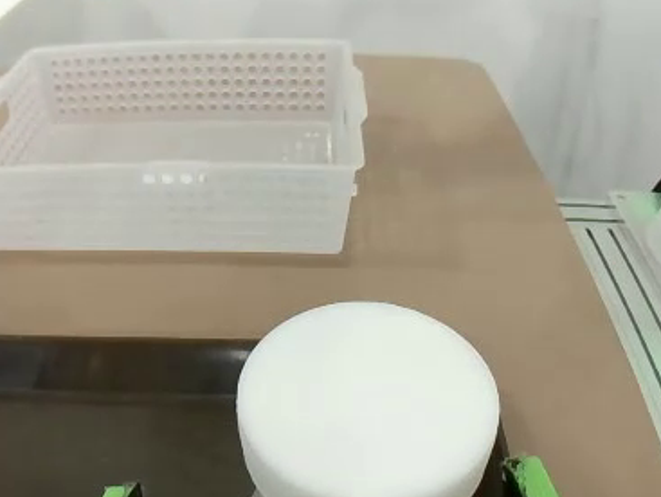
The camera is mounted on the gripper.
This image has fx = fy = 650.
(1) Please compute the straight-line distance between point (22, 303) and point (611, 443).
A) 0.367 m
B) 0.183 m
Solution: A) 0.367 m
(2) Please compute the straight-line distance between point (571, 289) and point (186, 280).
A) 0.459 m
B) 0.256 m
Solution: B) 0.256 m
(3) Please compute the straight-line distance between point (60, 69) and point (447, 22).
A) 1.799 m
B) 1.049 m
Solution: B) 1.049 m
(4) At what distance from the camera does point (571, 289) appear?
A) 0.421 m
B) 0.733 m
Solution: A) 0.421 m
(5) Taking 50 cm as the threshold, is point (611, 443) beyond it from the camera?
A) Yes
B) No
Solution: B) No
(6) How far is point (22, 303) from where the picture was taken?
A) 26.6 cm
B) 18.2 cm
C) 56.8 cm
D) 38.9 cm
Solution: D) 38.9 cm
